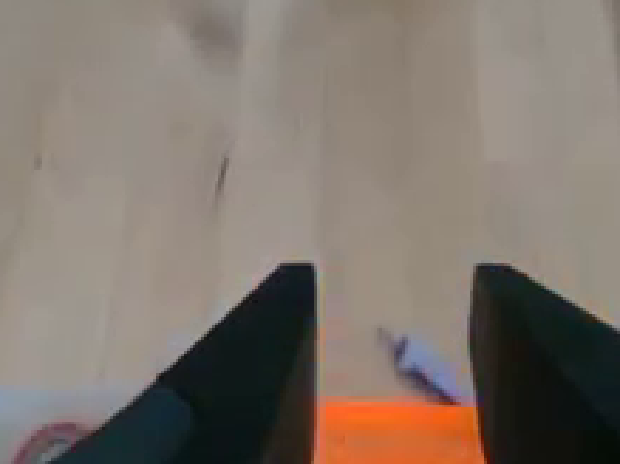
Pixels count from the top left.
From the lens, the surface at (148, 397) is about 7.4cm away.
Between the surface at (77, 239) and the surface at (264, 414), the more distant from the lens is the surface at (77, 239).
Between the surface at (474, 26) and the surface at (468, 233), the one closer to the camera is the surface at (468, 233).
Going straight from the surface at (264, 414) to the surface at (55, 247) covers 36.4cm.
